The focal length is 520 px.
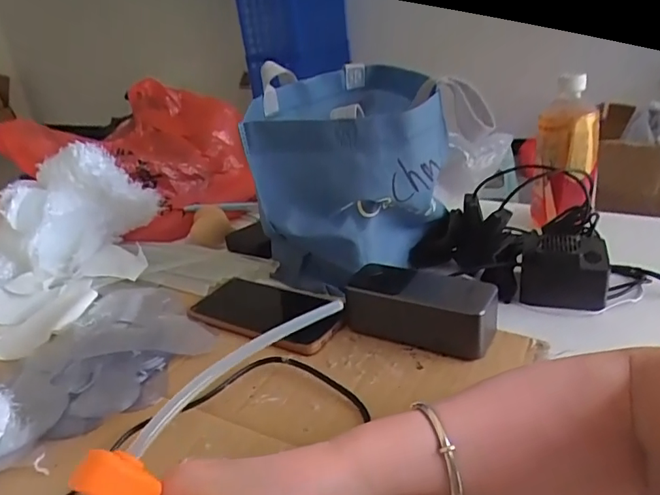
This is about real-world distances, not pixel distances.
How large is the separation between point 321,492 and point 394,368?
21.1 centimetres

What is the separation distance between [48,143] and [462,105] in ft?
2.145

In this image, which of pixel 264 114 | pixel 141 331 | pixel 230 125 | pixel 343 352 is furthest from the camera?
pixel 230 125

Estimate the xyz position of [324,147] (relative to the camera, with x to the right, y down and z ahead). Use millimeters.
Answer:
(-5, -93, 479)

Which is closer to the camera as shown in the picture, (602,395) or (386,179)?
(602,395)

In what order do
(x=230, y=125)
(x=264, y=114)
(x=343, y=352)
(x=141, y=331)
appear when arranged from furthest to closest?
(x=230, y=125) > (x=264, y=114) > (x=141, y=331) > (x=343, y=352)

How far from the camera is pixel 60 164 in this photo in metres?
0.674

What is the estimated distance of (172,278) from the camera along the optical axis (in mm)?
637

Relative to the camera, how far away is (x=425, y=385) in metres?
0.417

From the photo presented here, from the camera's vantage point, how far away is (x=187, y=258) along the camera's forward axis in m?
0.662

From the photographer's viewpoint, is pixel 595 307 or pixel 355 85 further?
pixel 355 85

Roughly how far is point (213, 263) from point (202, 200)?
0.971ft

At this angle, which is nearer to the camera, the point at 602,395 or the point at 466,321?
the point at 602,395

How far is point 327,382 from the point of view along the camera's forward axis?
42.4 cm

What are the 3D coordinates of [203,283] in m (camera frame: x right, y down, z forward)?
(-0.152, 0.044, 0.621)

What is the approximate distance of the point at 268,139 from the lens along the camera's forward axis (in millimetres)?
479

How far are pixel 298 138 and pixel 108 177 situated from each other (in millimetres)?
351

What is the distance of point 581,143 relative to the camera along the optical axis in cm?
60.3

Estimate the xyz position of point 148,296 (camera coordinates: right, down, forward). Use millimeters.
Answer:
(-212, 58, 601)

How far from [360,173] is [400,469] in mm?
297

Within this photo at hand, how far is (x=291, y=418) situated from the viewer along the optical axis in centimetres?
40.1

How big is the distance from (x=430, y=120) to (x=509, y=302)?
0.198 metres

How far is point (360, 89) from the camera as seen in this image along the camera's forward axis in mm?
636
